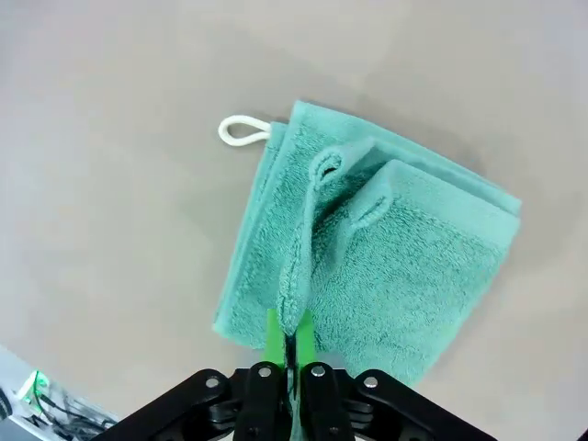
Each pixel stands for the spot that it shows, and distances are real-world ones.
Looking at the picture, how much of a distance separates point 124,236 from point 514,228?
27.2 centimetres

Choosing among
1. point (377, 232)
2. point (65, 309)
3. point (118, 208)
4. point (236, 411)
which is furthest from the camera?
point (65, 309)

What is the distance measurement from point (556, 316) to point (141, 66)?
397 mm

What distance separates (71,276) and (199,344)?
12.9 centimetres

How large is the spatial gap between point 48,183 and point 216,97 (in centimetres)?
15.9

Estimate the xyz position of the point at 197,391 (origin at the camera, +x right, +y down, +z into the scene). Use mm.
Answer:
(-30, 49, 88)

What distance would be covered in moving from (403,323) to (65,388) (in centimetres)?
38.4

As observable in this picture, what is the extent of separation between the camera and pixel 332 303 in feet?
0.617

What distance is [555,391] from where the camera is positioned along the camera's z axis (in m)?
0.270

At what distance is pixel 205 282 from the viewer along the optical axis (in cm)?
23.4

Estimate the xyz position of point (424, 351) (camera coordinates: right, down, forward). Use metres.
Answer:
(0.086, 0.082, 0.198)

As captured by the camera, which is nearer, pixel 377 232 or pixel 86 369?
pixel 377 232

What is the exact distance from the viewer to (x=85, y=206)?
0.219 metres

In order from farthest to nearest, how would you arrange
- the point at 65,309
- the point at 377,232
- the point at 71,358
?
the point at 71,358 → the point at 65,309 → the point at 377,232

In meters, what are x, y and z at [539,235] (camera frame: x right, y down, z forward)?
(0.191, 0.007, 0.210)

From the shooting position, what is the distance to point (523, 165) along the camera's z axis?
0.638 ft

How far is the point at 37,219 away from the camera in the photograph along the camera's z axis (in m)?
0.225

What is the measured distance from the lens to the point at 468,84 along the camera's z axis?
0.591ft

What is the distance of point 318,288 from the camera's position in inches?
7.28

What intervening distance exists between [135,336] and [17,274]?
5.78 inches

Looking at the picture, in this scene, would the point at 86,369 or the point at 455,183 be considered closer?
the point at 455,183

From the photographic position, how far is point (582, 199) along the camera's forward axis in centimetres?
19.8

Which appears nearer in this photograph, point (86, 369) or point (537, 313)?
point (537, 313)
